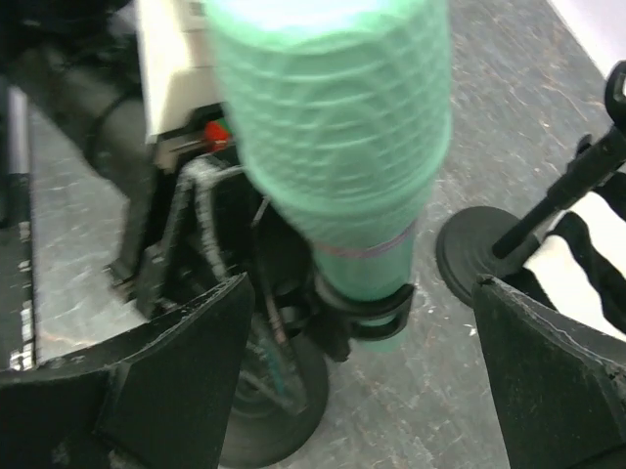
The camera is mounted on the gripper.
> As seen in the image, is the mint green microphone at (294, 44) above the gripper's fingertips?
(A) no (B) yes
(B) yes
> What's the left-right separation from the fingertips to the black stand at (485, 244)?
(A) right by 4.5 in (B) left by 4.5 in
(A) right by 4.5 in
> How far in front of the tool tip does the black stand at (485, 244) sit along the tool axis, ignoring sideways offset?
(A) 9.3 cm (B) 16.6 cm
(B) 16.6 cm
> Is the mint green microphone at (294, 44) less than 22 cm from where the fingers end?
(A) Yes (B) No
(A) Yes
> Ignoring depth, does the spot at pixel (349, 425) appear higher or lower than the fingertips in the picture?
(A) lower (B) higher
(A) lower
